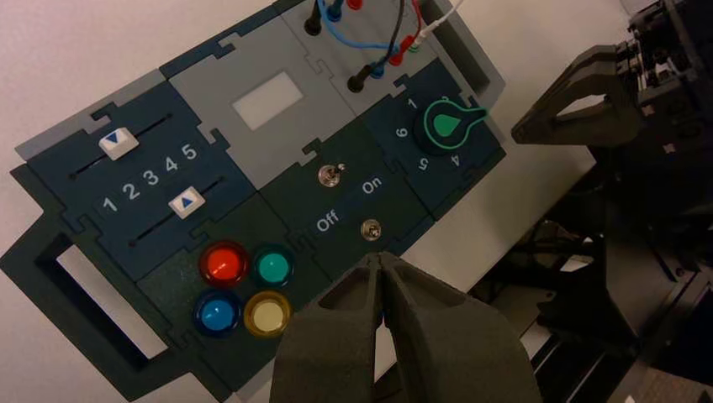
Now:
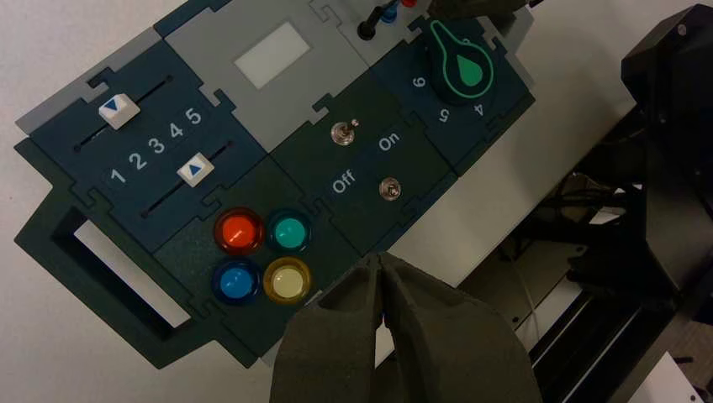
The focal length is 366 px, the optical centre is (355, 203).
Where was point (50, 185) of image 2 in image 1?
[41, 210]
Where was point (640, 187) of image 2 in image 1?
[602, 237]
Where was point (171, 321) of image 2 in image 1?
[146, 352]
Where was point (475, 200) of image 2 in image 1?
[450, 243]
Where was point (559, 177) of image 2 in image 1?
[528, 226]
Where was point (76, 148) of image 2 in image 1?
[72, 175]
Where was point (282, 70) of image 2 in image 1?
[276, 115]
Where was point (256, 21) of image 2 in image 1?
[255, 69]
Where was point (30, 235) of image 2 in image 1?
[14, 258]
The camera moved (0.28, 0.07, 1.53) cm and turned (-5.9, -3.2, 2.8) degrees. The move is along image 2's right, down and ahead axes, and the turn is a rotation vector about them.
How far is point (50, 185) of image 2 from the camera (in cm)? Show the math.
Match in image 1: (41, 210)
Lens distortion: small
With the camera's turn undone = (41, 210) rotated by (5.9, 3.2, -2.8) degrees = (74, 187)
Shift in x = 74 − 50 = 24 px
Pixels from centre = 74 − 355 = -281 px
Depth = (focal length × move right − pixels from centre × move ahead) ÷ shift = (366 × 0.28 − (-281) × 1.53) ÷ 24 = (102.48 − (-429.93)) ÷ 24 = 532.41 ÷ 24 = 22.2 cm
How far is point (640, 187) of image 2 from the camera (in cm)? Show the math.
Match in image 1: (602, 237)
Lens distortion: small
With the camera's turn undone = (602, 237) rotated by (5.9, 3.2, -2.8) degrees = (633, 187)
Shift in x = 633 − 640 = -7 px, too small to triangulate
Estimated depth ≈ 33.1 cm
